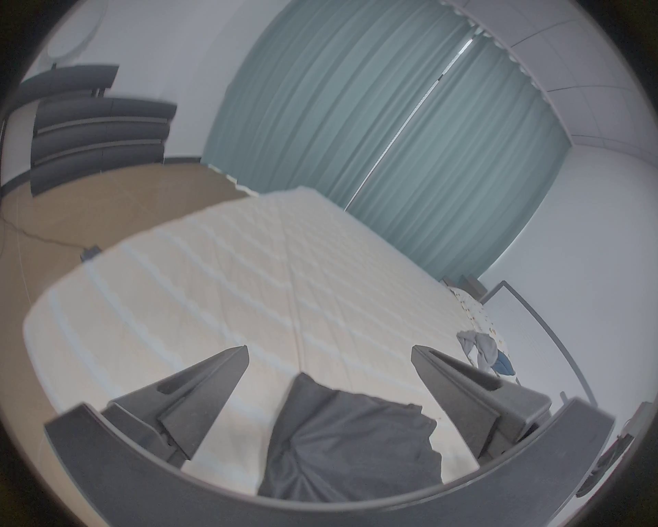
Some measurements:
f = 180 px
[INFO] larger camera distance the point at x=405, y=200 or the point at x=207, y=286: point at x=405, y=200
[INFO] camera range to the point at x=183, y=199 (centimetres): 99.7
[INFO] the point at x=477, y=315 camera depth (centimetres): 107.8
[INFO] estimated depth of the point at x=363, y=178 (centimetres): 140.7
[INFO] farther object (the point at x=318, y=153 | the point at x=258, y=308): point at x=318, y=153
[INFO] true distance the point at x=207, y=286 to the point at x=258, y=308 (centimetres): 9.2
